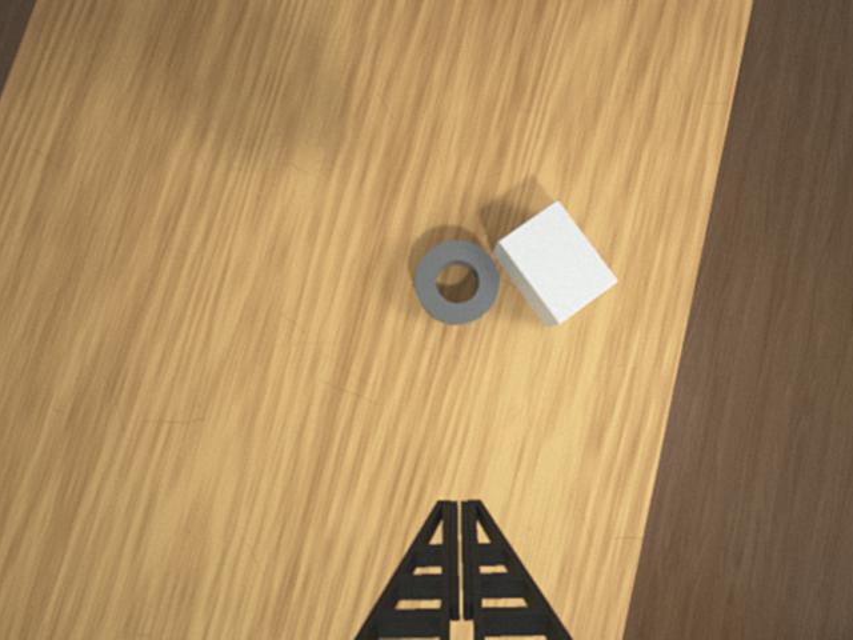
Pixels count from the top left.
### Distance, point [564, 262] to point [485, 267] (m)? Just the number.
0.056

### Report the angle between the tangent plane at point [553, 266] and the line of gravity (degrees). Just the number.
90

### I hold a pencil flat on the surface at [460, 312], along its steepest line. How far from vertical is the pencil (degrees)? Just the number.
90

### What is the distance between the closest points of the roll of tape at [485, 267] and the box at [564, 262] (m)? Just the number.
0.007

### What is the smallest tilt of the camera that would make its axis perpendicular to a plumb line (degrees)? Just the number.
85

